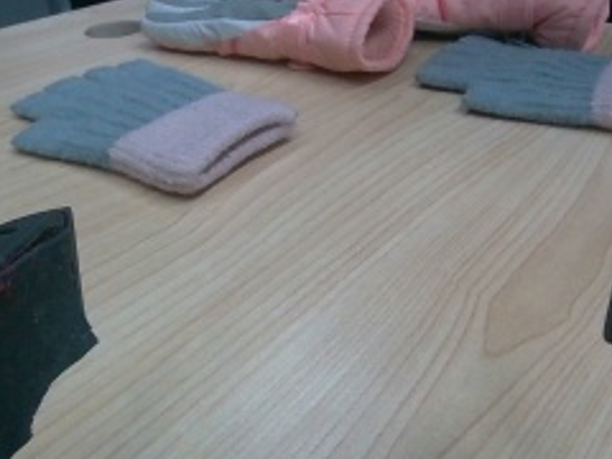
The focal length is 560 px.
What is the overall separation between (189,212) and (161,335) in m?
0.069

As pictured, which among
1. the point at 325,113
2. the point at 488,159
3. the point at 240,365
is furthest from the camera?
the point at 325,113

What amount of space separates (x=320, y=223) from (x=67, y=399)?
0.112 m

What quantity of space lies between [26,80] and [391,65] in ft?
0.786

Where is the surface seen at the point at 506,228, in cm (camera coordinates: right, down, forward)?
(7.9, -0.1, 22.0)

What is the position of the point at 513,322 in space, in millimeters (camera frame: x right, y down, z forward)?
(66, 30, 179)

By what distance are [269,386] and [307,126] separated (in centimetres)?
16.9

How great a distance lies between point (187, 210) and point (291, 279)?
6.3 cm

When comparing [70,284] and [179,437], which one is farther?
[179,437]

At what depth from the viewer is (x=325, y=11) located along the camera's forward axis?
1.108ft

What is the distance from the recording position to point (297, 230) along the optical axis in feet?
0.720

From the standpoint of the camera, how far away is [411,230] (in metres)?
0.219

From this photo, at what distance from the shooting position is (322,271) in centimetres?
20.0

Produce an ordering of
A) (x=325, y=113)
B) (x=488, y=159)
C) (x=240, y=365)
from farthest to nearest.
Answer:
(x=325, y=113) → (x=488, y=159) → (x=240, y=365)

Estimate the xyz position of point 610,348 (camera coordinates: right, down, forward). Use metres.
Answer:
(0.092, 0.036, 0.169)

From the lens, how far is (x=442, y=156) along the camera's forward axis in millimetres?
266

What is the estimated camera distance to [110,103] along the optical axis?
0.300 m

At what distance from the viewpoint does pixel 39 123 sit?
286 mm

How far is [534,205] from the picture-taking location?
0.232 m

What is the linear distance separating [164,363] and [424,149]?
0.546ft

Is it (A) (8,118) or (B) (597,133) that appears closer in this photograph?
(B) (597,133)

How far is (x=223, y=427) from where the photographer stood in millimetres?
149

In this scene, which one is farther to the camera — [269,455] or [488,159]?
[488,159]
